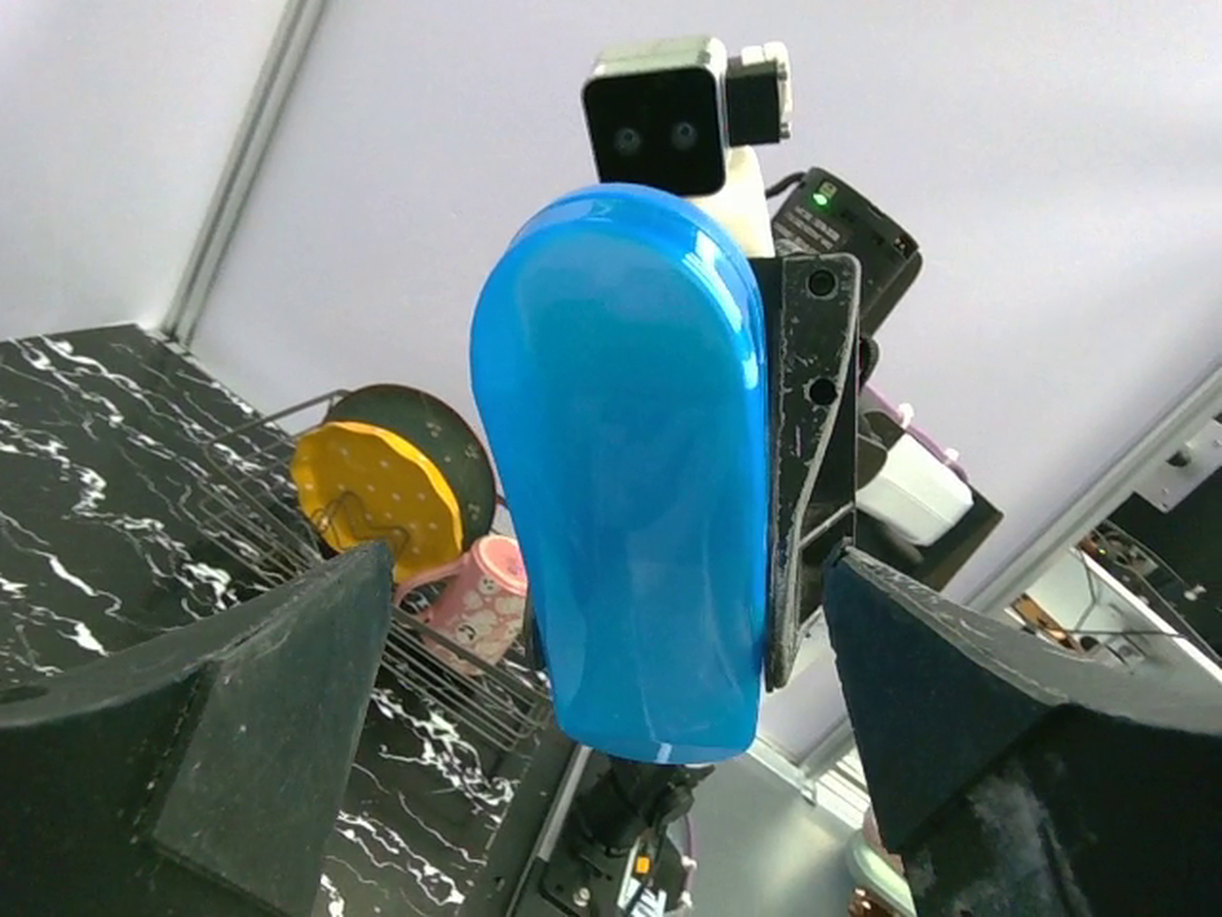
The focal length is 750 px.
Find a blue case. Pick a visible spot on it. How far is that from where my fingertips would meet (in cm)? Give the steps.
Where the fingertips would meet: pixel (604, 562), depth ≈ 14.9 cm
Blue case: pixel (621, 348), depth ≈ 12.8 cm
Ahead = object depth − fingertip depth = 12.8 − 14.9 = -2.1 cm
Right of the fingertips ≈ 0.3 cm
Down from the fingertips ≈ -3.9 cm
Total distance = √(ahead² + right² + down²) = √((-2.1)² + 0.3² + (-3.9)²) = 4.4 cm
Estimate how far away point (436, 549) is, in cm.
74.3
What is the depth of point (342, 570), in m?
0.126
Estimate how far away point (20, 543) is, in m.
0.604
